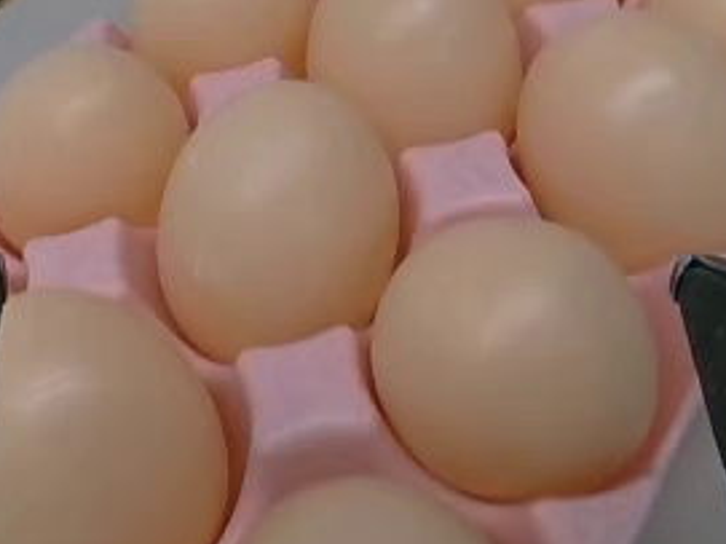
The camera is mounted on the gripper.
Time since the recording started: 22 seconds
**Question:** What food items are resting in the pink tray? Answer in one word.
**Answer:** Eggs

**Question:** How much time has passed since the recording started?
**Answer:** 22 seconds

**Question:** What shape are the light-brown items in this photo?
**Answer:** Rounded ovals

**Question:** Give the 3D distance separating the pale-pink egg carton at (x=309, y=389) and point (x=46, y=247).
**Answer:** ~1.9 inches

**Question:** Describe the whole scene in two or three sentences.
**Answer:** Several light-brown eggs sit in the cups of a pink tray, seen close up. Dark gripper tips show at the left and right edges of the view. A grey surface is visible in the corners.

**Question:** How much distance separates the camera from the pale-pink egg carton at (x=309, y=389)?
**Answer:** ~5.7 inches

